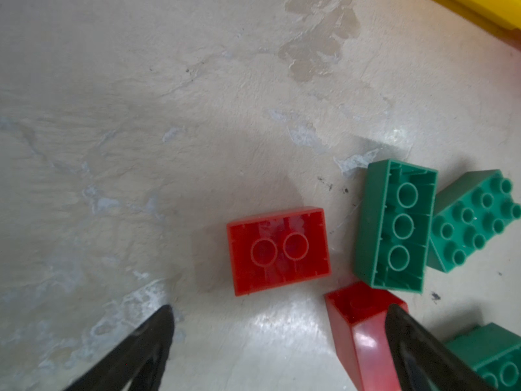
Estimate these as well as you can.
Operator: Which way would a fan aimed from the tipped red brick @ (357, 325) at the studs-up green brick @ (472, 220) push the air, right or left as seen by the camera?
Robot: right
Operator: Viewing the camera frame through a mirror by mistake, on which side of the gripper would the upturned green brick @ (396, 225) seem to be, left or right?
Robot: left
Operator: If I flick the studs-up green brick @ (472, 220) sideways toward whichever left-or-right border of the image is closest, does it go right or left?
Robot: right
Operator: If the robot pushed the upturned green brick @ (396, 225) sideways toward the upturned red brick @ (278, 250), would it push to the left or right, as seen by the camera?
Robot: left
